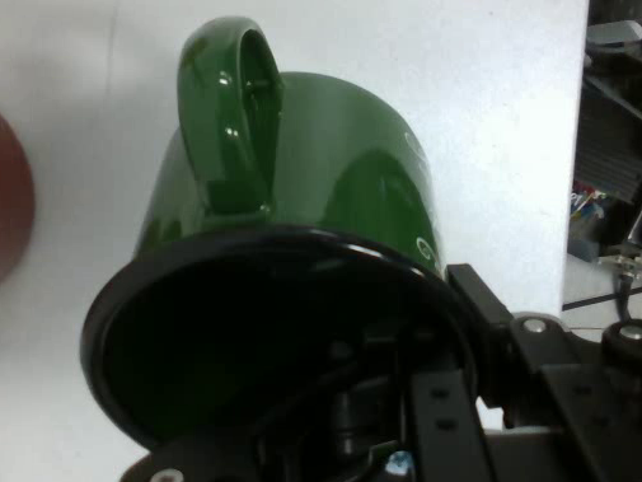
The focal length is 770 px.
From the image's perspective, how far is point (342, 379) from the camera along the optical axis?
144mm

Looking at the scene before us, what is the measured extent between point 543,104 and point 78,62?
16.8 centimetres

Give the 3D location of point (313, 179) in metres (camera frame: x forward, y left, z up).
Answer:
(0.158, 0.002, 0.013)

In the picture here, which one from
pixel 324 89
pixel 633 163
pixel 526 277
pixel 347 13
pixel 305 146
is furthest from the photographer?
pixel 633 163

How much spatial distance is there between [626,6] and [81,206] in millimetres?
458

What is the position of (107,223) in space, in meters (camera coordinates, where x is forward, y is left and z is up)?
(0.282, 0.078, 0.007)

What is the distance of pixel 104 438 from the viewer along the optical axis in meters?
0.300

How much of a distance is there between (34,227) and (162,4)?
0.092 meters

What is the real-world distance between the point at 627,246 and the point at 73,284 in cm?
54.2

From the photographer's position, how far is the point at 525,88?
282 mm

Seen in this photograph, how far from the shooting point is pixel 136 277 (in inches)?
5.69

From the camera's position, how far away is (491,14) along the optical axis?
276 mm

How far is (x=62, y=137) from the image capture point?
0.900 ft

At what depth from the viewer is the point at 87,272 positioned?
285mm

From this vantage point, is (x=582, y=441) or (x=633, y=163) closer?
(x=582, y=441)

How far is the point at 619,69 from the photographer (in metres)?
0.642

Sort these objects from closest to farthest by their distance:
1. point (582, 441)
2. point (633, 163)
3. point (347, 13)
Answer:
1. point (582, 441)
2. point (347, 13)
3. point (633, 163)

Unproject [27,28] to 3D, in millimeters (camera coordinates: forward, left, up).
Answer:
(266, 101, 74)

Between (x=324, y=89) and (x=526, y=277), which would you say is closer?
(x=324, y=89)

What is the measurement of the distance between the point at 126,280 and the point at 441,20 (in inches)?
6.92

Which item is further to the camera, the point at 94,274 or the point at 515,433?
the point at 94,274

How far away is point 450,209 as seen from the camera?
290 mm
